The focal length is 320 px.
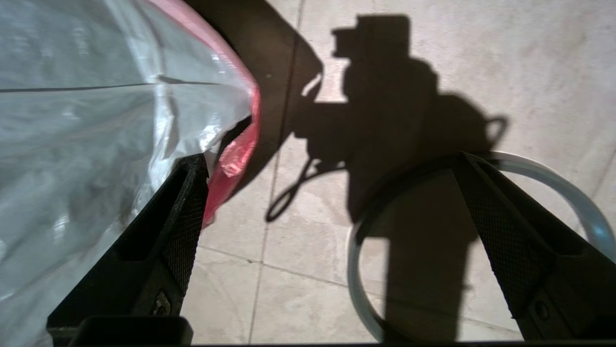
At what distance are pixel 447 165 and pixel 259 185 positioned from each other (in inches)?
7.77

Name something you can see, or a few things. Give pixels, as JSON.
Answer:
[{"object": "full trash bag", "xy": [91, 118]}]

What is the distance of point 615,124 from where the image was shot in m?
0.277

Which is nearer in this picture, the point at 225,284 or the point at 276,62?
the point at 276,62

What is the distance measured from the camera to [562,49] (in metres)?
0.267

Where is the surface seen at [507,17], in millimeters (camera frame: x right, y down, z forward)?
(168, -132, 267)

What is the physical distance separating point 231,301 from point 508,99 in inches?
15.24

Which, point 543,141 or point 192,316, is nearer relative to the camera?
point 543,141

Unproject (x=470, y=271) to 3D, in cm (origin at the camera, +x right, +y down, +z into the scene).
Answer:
(17.4, 10.5, 34.2)

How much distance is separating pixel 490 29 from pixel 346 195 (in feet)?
0.654

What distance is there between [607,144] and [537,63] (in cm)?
9.9

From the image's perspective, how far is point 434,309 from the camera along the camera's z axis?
1.191 ft

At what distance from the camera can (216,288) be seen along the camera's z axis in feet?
1.355

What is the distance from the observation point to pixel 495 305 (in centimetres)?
34.8

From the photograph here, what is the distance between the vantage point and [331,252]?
367 millimetres

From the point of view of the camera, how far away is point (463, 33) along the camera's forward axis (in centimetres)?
27.6

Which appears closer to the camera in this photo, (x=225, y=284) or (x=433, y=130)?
(x=433, y=130)

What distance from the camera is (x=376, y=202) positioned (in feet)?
1.099
